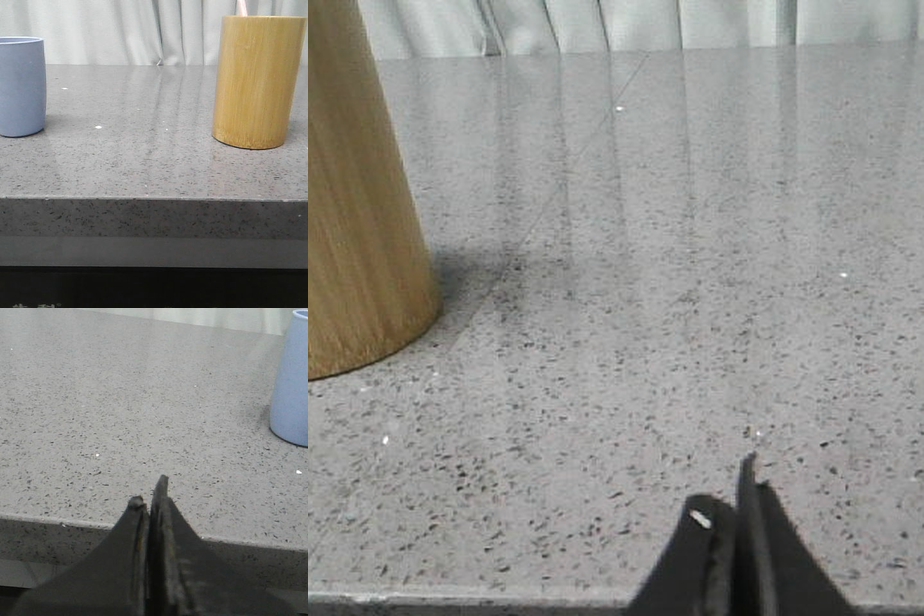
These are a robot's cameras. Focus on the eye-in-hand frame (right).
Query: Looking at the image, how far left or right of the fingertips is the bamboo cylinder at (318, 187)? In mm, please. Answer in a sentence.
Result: In the left-right direction, the bamboo cylinder at (318, 187) is displaced from the claw by 129 millimeters to the left.
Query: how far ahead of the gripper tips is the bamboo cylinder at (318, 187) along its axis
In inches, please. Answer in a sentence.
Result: The fingertips would come level with the bamboo cylinder at (318, 187) after a forward move of 5.4 inches.
